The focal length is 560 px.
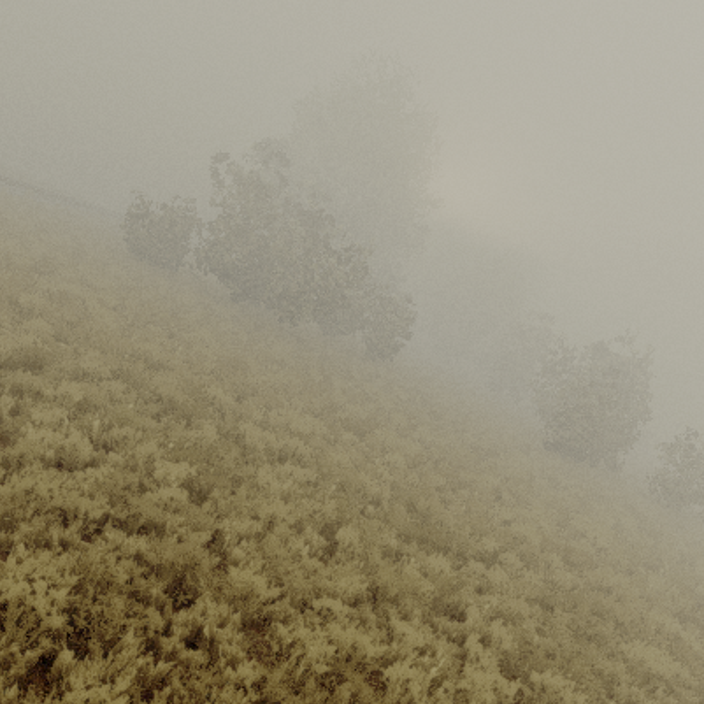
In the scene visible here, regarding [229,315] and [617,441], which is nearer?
[229,315]

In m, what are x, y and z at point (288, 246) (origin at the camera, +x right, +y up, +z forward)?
(-2.96, 4.77, 27.48)

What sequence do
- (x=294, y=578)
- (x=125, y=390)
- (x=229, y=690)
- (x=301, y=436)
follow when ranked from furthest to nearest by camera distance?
(x=301, y=436)
(x=125, y=390)
(x=294, y=578)
(x=229, y=690)

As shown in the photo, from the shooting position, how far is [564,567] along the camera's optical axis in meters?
11.1

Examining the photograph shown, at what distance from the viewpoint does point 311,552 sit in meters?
7.50

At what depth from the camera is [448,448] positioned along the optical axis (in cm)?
1757

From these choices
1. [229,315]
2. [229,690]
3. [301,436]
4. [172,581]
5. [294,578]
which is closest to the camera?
[229,690]

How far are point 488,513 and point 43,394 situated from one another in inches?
360

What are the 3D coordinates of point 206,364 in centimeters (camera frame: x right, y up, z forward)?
(-350, -37, 1366)

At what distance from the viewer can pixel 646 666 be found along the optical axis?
300 inches

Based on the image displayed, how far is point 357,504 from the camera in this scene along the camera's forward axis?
986 centimetres

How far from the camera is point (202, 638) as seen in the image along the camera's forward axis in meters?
5.13

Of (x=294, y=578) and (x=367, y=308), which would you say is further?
(x=367, y=308)

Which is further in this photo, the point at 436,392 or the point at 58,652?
the point at 436,392

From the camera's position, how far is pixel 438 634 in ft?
22.5

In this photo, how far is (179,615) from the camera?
5.05 metres

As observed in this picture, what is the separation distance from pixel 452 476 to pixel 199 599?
920 cm

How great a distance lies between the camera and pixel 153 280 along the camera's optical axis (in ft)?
77.3

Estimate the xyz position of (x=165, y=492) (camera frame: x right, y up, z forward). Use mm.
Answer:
(-2276, -1746, 6728)

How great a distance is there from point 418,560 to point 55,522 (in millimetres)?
5248

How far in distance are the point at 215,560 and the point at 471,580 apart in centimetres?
431

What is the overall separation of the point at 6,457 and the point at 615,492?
22660mm
